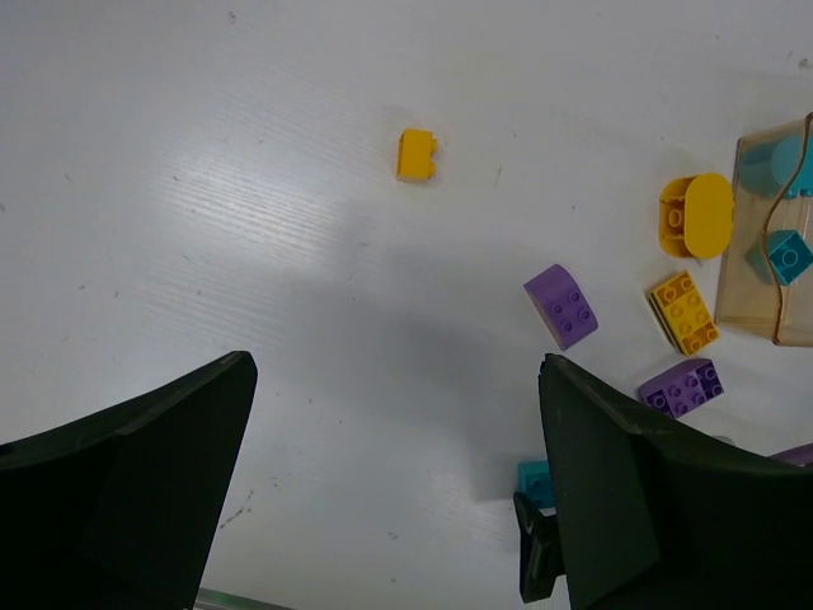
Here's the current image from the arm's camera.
If the rounded yellow lego located at (696, 214) is nudged a bit to the left in the camera view, does the horizontal gap between it and the small yellow lego located at (416, 154) shrink?
1. yes 2. no
Answer: 1. yes
Suppose the small yellow lego located at (416, 154) and the rounded yellow lego located at (696, 214) swapped spots. In the image, which side of the small yellow lego located at (416, 154) would the rounded yellow lego located at (696, 214) then be on: left or right?
1. left 2. right
Answer: 1. left
Mirror this picture across its horizontal midline: is the yellow brick located at (684, 311) now right or left of centre?
1. right 2. left
Answer: 1. right
Reading the photo row by row from the bottom, which of the yellow brick located at (684, 311) or the rounded yellow lego located at (696, 214) would you reach first?
1. the rounded yellow lego 2. the yellow brick
Answer: 2. the yellow brick
